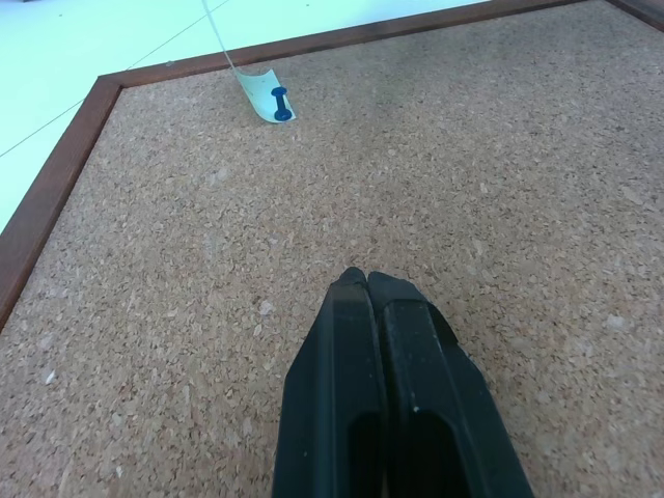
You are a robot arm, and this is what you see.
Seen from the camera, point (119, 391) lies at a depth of 0.098 metres.
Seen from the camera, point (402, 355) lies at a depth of 0.067 metres.
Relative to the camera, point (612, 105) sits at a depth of 0.146 metres.
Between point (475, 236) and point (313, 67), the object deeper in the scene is point (313, 67).
